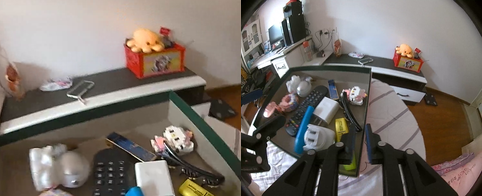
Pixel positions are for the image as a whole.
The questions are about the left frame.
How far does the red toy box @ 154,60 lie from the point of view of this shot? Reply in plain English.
Its depth is about 1.115 m.

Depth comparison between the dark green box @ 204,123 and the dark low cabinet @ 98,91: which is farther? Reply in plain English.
The dark low cabinet sits farther back.

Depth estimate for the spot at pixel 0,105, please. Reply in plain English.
Its depth is about 0.958 m.

